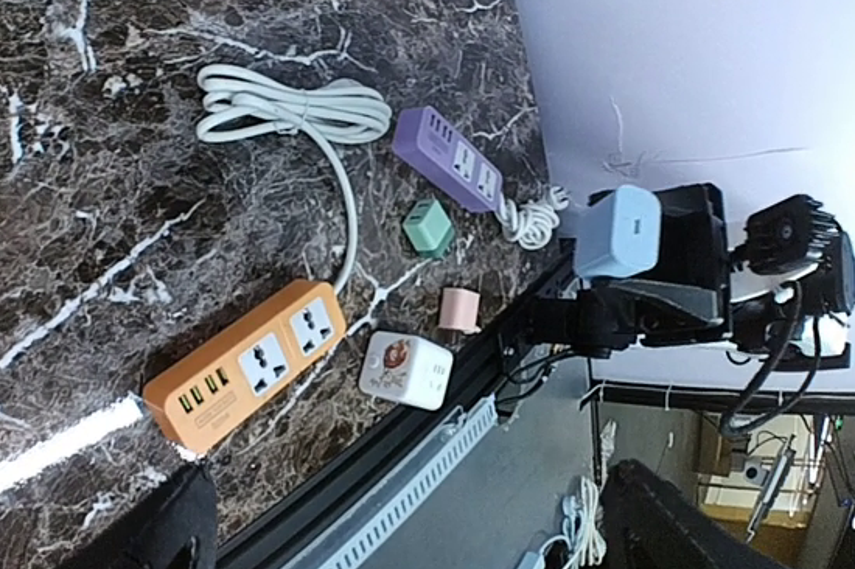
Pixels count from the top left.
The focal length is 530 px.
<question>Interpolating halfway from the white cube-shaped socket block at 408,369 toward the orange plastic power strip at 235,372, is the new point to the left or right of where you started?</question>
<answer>left</answer>
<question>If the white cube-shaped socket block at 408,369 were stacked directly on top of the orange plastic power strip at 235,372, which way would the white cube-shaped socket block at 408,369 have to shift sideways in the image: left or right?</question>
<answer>left</answer>
